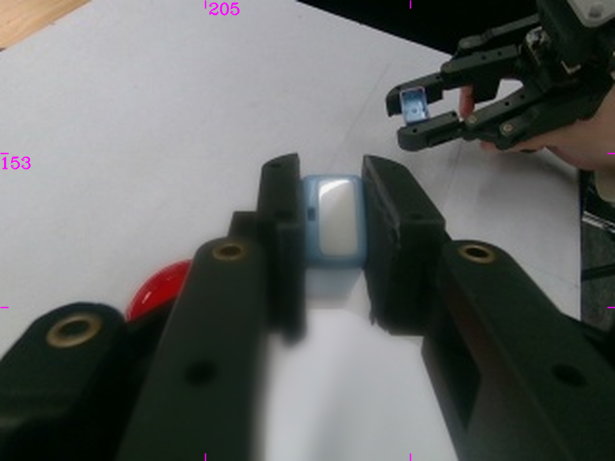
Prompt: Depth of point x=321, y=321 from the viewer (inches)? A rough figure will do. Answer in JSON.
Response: {"result_in": 10}

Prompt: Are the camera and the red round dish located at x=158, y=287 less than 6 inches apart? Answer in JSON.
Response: {"result": false}

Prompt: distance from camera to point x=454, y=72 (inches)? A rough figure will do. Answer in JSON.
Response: {"result_in": 11}

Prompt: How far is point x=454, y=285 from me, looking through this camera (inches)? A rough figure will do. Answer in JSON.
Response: {"result_in": 3}

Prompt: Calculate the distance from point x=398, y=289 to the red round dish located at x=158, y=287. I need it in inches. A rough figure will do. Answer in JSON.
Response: {"result_in": 7}

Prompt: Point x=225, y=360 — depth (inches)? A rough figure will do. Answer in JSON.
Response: {"result_in": 2}

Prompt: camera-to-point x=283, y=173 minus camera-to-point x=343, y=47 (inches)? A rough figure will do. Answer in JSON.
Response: {"result_in": -13}

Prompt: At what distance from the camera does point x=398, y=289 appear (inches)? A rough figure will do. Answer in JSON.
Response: {"result_in": 4}

